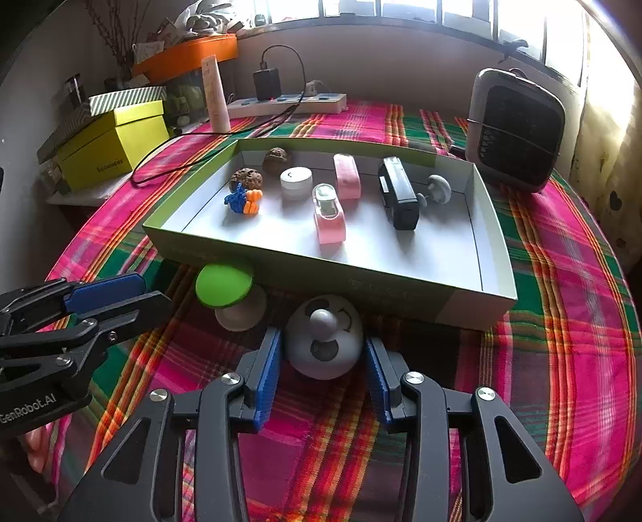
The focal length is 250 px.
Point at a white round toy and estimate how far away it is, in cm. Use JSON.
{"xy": [324, 332], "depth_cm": 10.8}
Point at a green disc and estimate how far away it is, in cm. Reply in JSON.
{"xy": [221, 283], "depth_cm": 12.0}
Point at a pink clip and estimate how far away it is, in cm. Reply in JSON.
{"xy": [348, 184], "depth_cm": 18.4}
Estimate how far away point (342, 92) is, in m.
0.493
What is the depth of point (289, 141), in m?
0.220
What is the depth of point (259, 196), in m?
0.193
